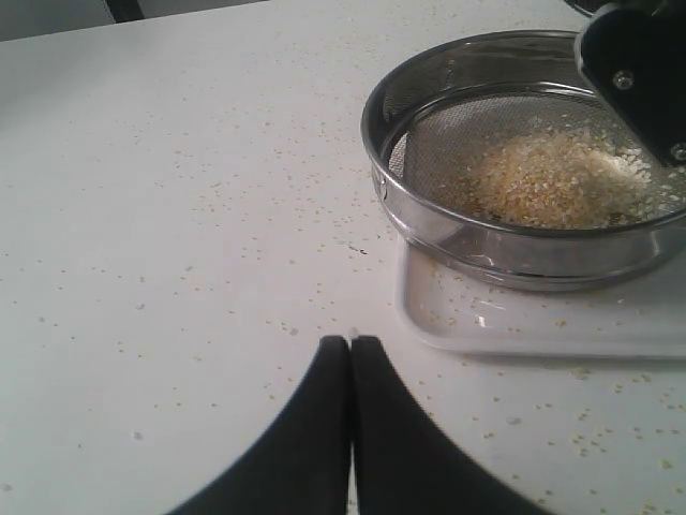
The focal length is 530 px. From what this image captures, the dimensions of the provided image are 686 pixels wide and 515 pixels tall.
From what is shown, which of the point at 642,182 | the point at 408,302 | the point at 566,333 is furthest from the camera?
the point at 642,182

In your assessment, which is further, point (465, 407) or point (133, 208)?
point (133, 208)

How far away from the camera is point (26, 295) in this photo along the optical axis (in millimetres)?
344

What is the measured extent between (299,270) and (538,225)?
14.0 cm

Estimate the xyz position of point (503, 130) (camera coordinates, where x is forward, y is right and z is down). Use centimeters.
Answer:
(36.4, 11.1, -7.1)

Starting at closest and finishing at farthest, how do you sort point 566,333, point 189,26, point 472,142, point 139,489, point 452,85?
point 139,489 < point 566,333 < point 472,142 < point 452,85 < point 189,26

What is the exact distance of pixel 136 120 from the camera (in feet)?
1.61

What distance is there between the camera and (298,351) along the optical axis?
0.28 m

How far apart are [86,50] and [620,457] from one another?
66.0 centimetres

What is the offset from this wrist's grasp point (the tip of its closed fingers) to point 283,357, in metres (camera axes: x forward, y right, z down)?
(0.159, -0.032, 0.034)

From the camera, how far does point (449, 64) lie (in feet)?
1.24

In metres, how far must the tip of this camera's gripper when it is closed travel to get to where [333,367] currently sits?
0.02

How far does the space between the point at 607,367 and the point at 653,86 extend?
0.467 feet

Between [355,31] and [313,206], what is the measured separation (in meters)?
0.27

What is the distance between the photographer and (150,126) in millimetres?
480

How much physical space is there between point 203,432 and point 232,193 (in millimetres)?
184

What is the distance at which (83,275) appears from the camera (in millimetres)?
350

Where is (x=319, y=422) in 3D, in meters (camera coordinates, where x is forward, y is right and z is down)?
(0.081, -0.003, 0.029)

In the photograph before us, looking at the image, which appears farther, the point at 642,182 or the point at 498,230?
the point at 642,182

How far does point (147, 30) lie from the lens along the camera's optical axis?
646 mm

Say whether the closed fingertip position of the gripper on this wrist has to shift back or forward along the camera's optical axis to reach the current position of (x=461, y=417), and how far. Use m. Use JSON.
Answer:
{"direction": "forward", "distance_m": 0.122}

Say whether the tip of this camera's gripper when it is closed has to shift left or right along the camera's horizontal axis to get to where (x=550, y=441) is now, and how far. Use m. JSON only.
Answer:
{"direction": "right", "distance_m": 0.088}

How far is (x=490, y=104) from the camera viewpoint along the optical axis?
1.273ft

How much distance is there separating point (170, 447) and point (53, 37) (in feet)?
2.04

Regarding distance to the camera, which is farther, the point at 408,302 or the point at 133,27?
the point at 133,27

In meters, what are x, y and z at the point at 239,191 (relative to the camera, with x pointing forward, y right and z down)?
(0.390, -0.076, -0.031)

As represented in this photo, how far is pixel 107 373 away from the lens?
288 millimetres
